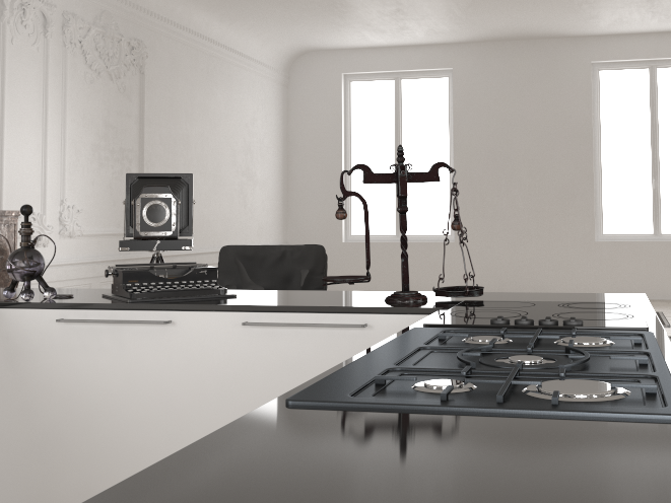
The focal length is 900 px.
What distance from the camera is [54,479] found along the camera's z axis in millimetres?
2916

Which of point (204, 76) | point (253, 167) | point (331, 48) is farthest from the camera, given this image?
point (331, 48)

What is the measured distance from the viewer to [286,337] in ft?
8.79

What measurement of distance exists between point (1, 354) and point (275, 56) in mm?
10837

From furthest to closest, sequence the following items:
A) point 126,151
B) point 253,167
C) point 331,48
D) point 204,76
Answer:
1. point 331,48
2. point 253,167
3. point 204,76
4. point 126,151

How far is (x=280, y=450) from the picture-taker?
990 millimetres

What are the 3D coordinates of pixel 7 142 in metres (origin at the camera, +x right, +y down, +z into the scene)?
(-2.72, -0.92, 7.63)

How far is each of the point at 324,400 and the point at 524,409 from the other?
266 millimetres

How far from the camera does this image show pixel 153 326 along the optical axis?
9.20ft

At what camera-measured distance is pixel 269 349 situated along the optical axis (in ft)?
8.85

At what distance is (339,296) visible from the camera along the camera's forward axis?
9.77ft

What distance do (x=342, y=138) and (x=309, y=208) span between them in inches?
47.5

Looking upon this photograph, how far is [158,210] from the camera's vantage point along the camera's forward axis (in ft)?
21.7

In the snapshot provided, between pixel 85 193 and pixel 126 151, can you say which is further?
pixel 126 151

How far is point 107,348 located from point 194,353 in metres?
0.29

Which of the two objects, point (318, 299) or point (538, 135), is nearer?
point (318, 299)

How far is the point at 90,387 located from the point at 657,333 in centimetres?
175

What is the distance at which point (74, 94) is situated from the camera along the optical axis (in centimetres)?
853

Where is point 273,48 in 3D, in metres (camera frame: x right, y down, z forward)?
(-0.91, -2.98, 13.05)

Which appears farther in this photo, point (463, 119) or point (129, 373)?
point (463, 119)

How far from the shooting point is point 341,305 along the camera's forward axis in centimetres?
265

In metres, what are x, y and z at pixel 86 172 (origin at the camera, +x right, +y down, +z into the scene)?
(-2.38, -0.76, 8.77)

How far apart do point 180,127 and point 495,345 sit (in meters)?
9.23
